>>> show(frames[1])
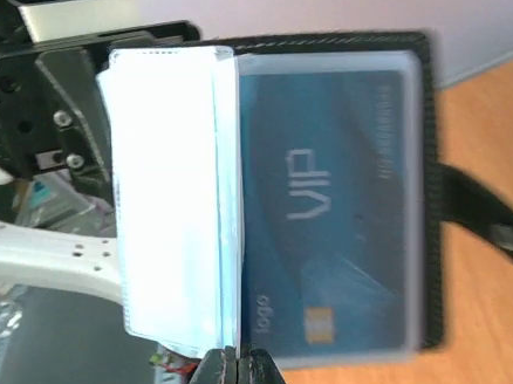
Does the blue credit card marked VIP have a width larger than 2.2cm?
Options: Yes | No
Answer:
Yes
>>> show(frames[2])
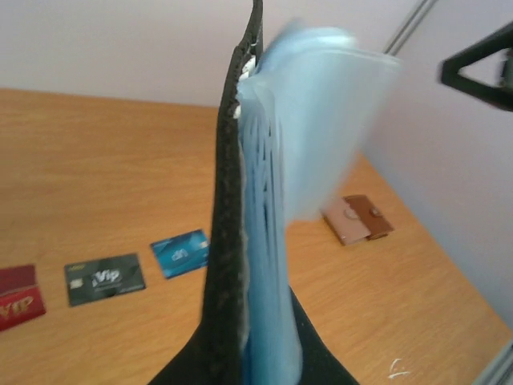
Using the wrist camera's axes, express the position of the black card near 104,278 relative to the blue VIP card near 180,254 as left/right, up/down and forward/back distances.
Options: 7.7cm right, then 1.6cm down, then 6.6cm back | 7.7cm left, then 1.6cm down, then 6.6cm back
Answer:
7.7cm left, then 1.6cm down, then 6.6cm back
